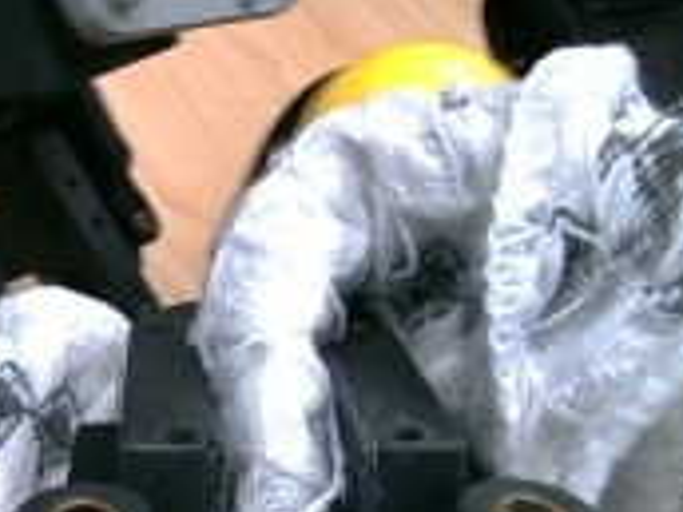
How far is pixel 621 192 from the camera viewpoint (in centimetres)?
9.4

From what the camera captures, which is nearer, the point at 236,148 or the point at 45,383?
the point at 45,383

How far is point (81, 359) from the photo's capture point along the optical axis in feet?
0.31

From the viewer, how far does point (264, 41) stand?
428mm

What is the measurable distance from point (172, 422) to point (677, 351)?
0.05 m

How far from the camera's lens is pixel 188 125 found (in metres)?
0.35

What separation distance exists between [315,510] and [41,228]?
0.14 m

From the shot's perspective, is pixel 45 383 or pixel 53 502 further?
pixel 45 383

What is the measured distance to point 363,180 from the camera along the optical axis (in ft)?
0.32

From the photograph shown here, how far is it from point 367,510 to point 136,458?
2.1 centimetres

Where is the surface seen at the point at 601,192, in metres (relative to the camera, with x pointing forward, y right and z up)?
(0.094, 0.026, 0.006)

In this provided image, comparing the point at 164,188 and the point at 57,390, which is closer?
the point at 57,390

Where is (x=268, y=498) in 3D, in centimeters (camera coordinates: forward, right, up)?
(7.8, -0.7, -2.2)

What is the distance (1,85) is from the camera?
0.15 m

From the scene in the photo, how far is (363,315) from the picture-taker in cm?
10.2

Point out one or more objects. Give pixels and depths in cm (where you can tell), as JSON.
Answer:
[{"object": "yellow ball", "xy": [399, 73]}, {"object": "white patterned cloth", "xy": [613, 295], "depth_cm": 9.3}]

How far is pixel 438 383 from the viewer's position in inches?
3.84
